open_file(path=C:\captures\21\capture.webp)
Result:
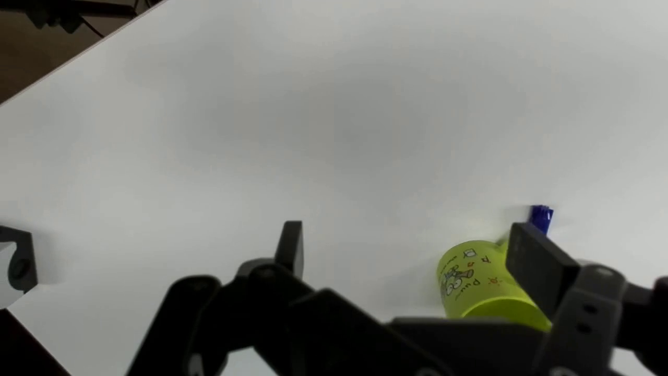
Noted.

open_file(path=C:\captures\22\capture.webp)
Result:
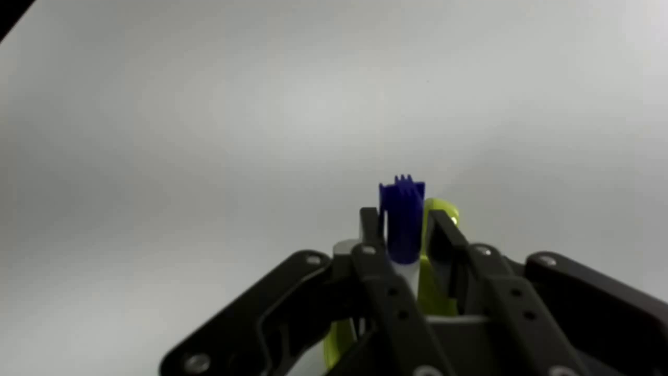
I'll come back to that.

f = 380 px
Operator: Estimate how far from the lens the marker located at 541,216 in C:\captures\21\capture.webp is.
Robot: 39.1 centimeters
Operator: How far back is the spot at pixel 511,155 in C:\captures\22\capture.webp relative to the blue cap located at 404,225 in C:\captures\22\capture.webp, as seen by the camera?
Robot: 12.5 centimeters
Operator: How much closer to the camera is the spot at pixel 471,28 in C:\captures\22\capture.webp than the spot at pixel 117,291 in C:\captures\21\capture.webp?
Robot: 19.4 centimeters
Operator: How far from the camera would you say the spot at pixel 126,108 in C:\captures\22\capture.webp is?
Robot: 30.2 centimeters
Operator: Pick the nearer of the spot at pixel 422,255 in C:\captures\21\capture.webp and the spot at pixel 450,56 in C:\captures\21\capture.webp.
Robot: the spot at pixel 450,56 in C:\captures\21\capture.webp
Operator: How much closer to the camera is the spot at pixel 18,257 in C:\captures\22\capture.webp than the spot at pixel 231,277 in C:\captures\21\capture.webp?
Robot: 17.8 centimeters
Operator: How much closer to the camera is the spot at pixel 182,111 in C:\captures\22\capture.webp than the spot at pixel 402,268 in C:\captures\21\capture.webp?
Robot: 14.1 centimeters
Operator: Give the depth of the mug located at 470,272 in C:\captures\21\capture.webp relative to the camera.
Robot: 37.5 centimeters
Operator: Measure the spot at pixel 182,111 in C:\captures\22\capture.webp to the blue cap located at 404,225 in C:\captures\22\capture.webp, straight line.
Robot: 21.6 centimeters
